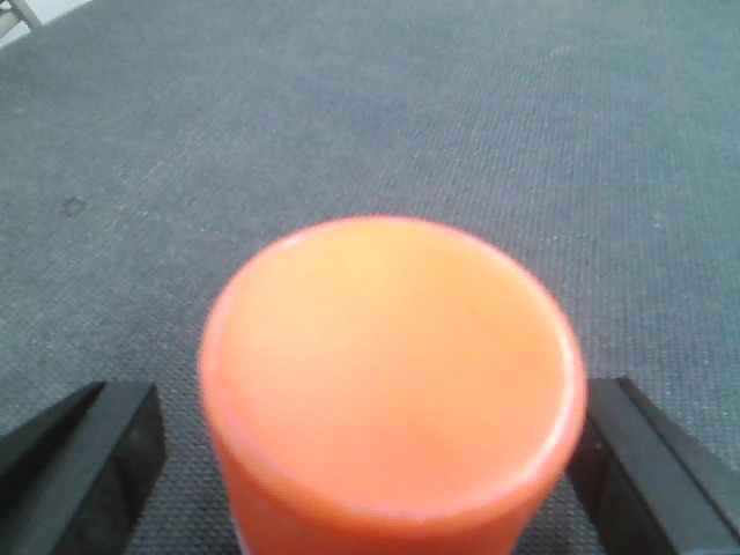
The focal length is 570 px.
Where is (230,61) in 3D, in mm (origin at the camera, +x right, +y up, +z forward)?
(-59, 90, 267)

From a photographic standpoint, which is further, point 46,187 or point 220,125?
point 220,125

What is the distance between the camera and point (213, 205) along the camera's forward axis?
195 millimetres

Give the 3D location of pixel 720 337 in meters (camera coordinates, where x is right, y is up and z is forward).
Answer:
(0.101, -0.023, 0.162)

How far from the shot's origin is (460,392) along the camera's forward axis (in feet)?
0.23

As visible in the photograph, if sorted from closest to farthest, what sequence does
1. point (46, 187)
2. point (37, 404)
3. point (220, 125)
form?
point (37, 404) → point (46, 187) → point (220, 125)

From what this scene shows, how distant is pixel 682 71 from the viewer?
26.8 cm

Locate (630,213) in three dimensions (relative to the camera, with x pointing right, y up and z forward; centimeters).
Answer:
(9.2, 1.4, 19.5)

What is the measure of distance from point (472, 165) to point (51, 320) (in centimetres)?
14.3

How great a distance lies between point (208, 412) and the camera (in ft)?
0.23

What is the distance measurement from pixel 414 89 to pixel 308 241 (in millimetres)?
168

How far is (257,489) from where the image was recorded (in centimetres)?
6.6

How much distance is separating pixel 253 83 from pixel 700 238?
18.4 centimetres

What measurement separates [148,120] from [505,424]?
205 millimetres

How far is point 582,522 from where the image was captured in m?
0.12

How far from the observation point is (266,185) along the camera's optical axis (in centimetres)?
20.1

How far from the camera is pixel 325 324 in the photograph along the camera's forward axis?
3.02 inches

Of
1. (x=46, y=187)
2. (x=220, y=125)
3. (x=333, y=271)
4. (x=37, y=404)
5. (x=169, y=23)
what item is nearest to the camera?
(x=333, y=271)

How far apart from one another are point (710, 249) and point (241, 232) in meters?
0.15

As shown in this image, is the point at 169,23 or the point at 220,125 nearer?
the point at 220,125

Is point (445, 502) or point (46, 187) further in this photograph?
point (46, 187)

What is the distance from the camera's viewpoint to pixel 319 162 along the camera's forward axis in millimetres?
206

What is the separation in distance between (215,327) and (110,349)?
9.2 cm
